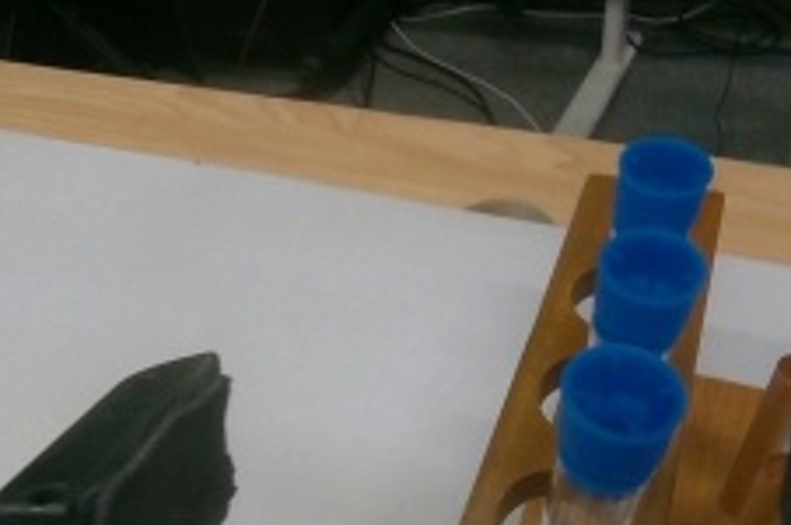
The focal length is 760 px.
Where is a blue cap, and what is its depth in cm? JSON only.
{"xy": [624, 393], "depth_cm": 10.4}
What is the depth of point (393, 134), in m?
0.418
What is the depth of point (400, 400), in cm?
26.5
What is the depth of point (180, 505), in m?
0.078
